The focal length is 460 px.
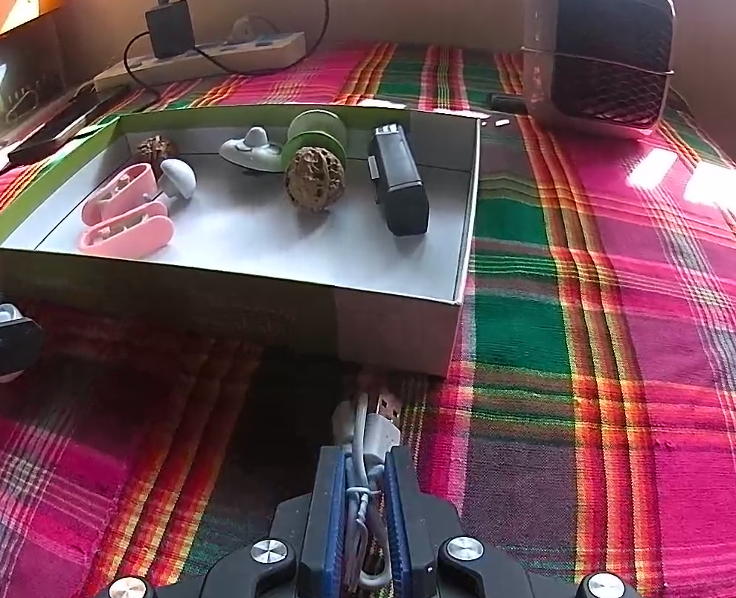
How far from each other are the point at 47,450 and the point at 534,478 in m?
0.173

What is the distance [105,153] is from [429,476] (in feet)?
0.937

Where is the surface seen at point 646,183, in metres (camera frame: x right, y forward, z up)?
(0.185, 0.259, 0.081)

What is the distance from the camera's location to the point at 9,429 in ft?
0.459

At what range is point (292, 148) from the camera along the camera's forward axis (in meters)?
0.223

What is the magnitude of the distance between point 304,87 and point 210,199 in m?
0.192

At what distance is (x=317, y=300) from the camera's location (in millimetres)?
140

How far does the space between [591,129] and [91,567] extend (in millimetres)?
380

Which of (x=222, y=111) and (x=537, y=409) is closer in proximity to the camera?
(x=537, y=409)

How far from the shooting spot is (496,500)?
0.123 metres

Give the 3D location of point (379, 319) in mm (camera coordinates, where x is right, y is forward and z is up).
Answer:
(3, 141, -6)

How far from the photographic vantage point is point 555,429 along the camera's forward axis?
138mm

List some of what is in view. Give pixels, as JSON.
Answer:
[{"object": "coiled white USB cable", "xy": [362, 488]}]

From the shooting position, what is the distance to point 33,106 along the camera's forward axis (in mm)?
482

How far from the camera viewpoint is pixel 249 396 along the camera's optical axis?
151mm

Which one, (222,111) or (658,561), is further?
(222,111)

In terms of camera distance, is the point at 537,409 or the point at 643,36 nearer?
the point at 537,409

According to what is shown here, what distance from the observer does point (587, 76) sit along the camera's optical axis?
0.266 metres
